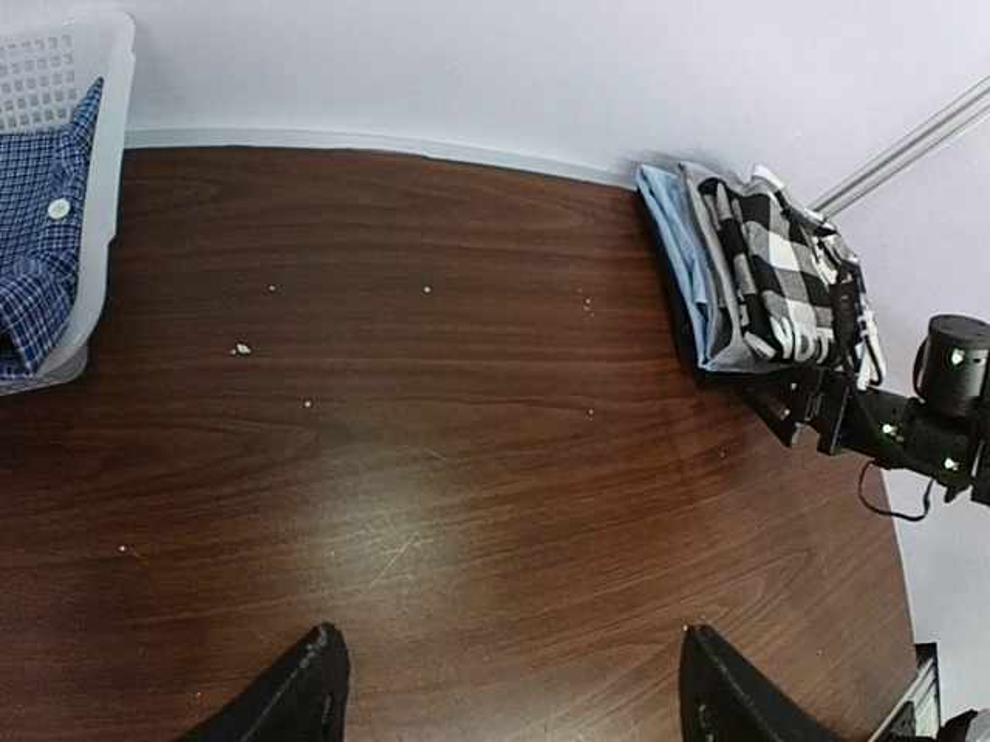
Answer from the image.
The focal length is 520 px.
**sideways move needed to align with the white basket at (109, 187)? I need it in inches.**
7.7 inches to the left or so.

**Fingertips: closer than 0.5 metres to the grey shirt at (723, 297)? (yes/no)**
yes

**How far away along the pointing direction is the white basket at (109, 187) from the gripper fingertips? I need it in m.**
It's 0.146 metres.

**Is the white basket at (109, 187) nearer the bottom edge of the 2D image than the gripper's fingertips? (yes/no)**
No.

